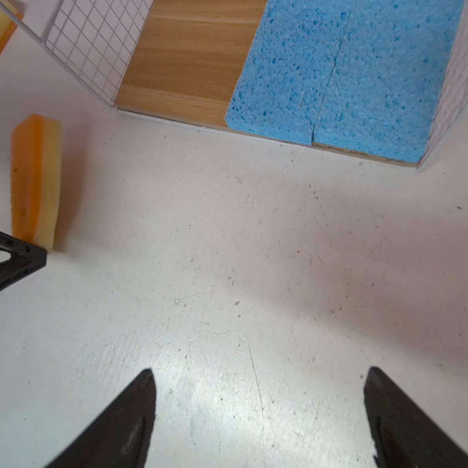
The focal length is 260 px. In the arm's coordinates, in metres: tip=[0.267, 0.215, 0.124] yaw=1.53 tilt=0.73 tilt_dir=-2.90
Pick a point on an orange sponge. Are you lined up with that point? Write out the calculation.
Orange sponge: at (35, 137)
Spot straight below the gripper: (288, 337)
Gap right in the picture ≈ -0.220 m
Gap up in the picture ≈ 0.162 m
Picture right, in the arm's axes = (cos(yaw), sin(yaw)) = (cos(1.53), sin(1.53)) = (0.041, 0.999)
Picture up, in the arm's axes = (-sin(yaw), cos(yaw)) = (-0.999, 0.041)
Move = gap right * picture right + gap up * picture up = -0.220 * (0.041, 0.999) + 0.162 * (-0.999, 0.041) = (-0.171, -0.213) m
Target = tip + move = (0.267, 0.215) + (-0.171, -0.213) = (0.096, 0.002) m
Length of the move = sqrt((-0.171)^2 + (-0.213)^2) = 0.273 m
Lined up (within 0.02 m)? 0.273 >= 0.02, so no
